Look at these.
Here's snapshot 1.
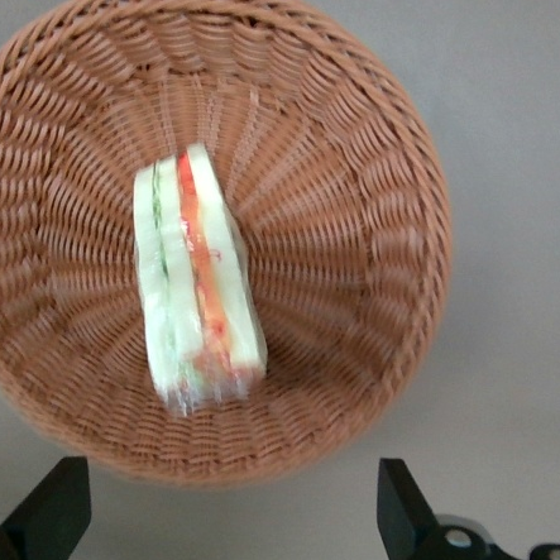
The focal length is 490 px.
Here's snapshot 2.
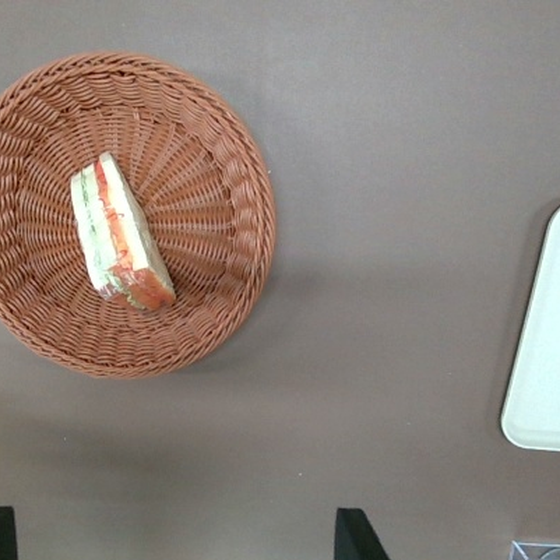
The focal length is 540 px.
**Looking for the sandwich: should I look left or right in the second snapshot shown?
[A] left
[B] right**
A

